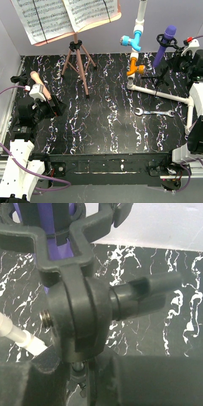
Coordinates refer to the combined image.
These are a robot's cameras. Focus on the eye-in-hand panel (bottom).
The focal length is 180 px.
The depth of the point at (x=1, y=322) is 10.5in.
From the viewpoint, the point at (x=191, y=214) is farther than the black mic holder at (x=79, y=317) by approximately 13.4in.
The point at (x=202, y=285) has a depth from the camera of 17.0in.
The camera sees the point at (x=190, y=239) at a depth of 17.7in.
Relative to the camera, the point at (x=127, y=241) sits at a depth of 19.4in.
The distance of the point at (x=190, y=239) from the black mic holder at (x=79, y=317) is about 18.7in.
